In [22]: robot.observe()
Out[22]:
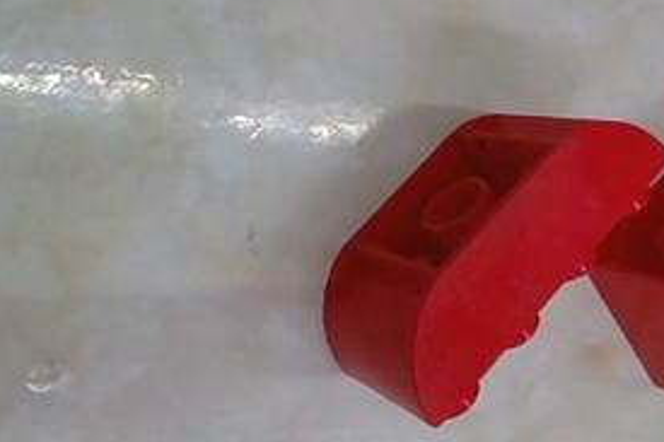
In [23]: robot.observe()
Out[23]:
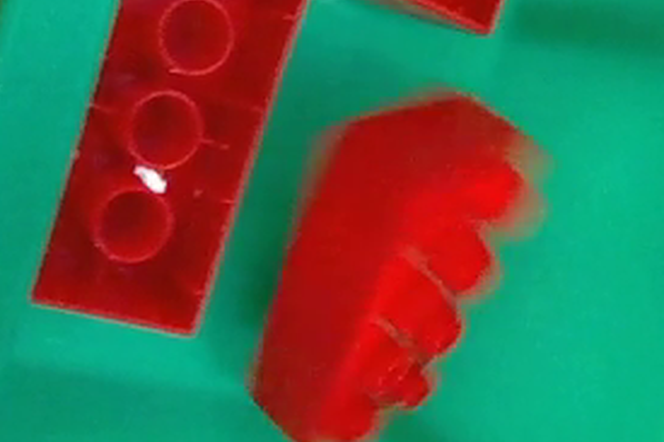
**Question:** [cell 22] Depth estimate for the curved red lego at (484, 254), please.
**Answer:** 151 millimetres.

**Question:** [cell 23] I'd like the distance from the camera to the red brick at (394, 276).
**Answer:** 152 millimetres.

